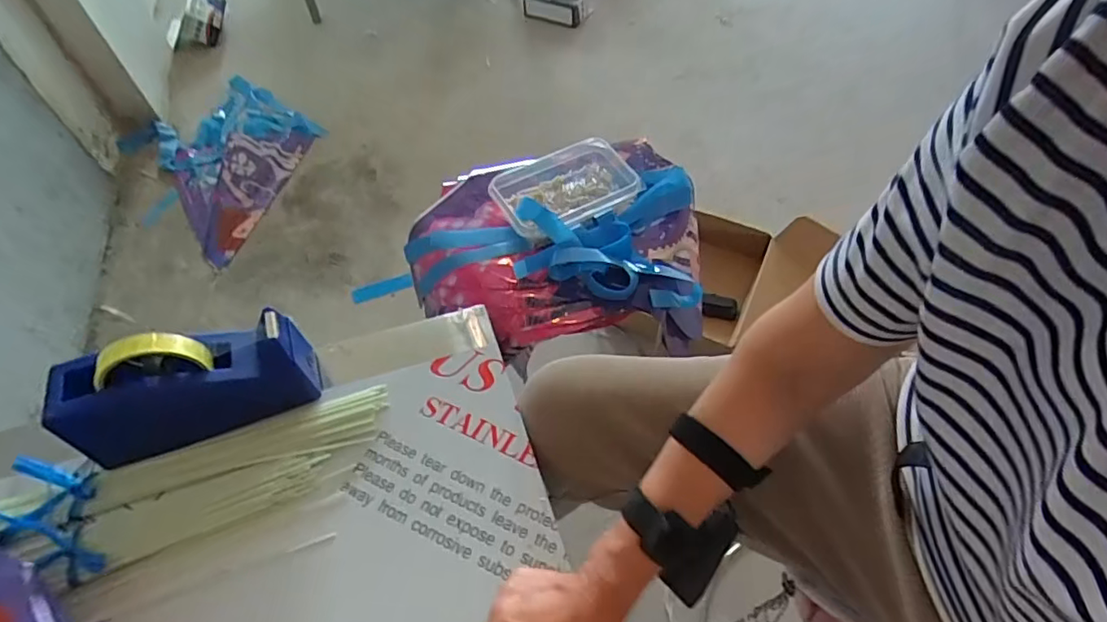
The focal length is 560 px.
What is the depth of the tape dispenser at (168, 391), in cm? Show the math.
Edges: (42, 427), (317, 356)
Actual span ≈ 26.8 cm
Span in pixels = √((317 − 42)² + (427 − 356)²) = 284 px
Depth = focal length × actual span / span in pixels = 560 × 26.8 / 284 = 52.8 cm
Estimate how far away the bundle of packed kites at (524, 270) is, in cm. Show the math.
Edges: (403, 250), (697, 250)
Actual span ≈ 39.9 cm
Span in pixels = 697 − 403 = 294 px
Depth = focal length × actual span / span in pixels = 560 × 39.9 / 294 = 76.0 cm
